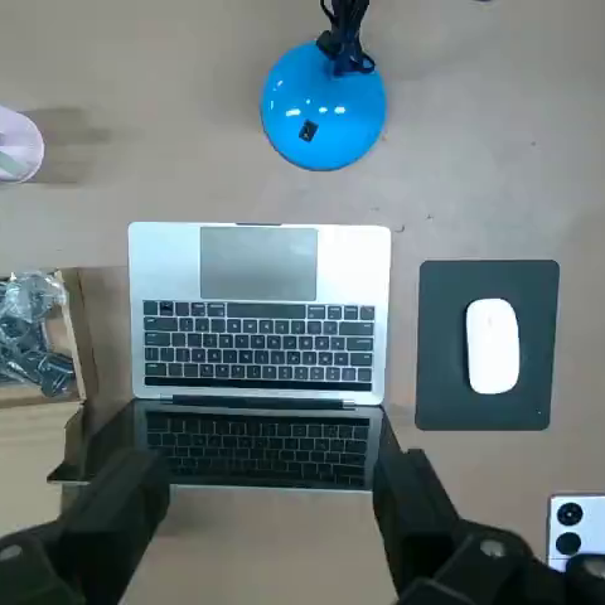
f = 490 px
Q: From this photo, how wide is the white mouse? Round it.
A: approximately 6 cm
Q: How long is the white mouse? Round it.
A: approximately 11 cm
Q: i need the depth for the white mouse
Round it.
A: approximately 56 cm
